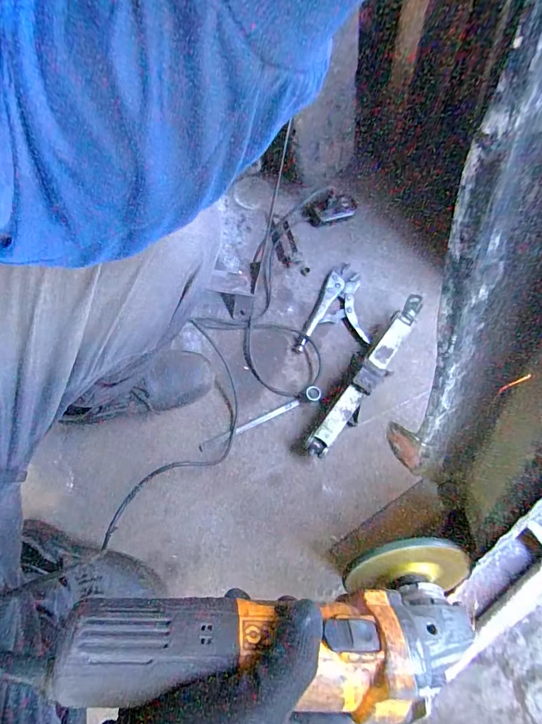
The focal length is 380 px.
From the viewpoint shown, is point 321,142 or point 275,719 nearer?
point 275,719

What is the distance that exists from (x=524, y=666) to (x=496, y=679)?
5.5 cm

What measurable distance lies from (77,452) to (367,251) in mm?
713

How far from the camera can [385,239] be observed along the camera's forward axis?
86.7 cm

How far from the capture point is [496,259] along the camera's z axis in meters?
0.13

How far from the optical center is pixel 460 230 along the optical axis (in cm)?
13.1

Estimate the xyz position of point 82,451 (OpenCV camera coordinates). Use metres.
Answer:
(-0.357, 0.170, 0.680)

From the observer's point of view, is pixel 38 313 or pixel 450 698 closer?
pixel 38 313

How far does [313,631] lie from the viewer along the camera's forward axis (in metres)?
0.21

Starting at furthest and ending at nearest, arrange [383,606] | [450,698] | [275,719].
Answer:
1. [450,698]
2. [383,606]
3. [275,719]

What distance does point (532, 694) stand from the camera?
626 millimetres

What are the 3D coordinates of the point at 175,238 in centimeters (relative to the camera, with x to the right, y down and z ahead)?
(-7.7, -9.5, 30.8)

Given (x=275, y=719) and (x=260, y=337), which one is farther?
(x=260, y=337)

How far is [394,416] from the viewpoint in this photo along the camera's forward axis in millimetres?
770

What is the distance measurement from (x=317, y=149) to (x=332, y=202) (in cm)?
9.9

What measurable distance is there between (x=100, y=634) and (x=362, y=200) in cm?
85.8

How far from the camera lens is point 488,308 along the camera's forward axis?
0.499 ft

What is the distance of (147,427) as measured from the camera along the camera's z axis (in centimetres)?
71.3

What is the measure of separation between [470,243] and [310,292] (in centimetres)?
69.4

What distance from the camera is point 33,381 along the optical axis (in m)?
0.33

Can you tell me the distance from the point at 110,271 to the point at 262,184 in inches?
24.74

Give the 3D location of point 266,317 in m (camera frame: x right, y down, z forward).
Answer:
(-0.013, -0.083, 0.790)

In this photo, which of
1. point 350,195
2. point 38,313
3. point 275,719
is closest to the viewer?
point 275,719
